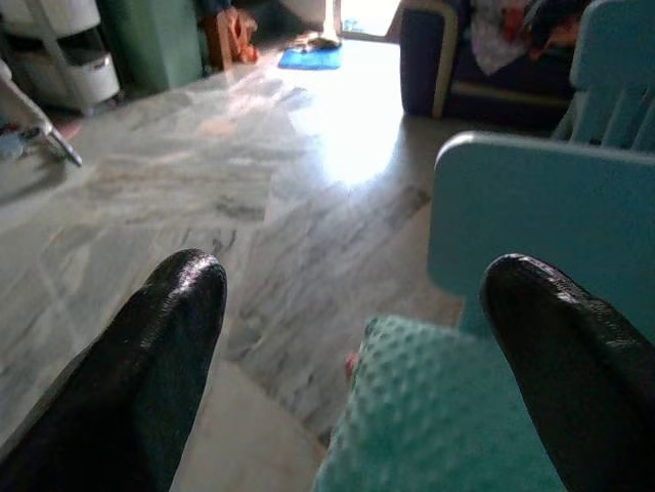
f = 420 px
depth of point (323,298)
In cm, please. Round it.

Maybe 116 cm.

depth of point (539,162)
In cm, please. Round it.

Maybe 42 cm.

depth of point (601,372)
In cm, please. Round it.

Maybe 7 cm.

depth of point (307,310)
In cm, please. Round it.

Maybe 113 cm.

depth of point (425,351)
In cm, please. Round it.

Maybe 47 cm.

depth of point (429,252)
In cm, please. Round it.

Maybe 51 cm.

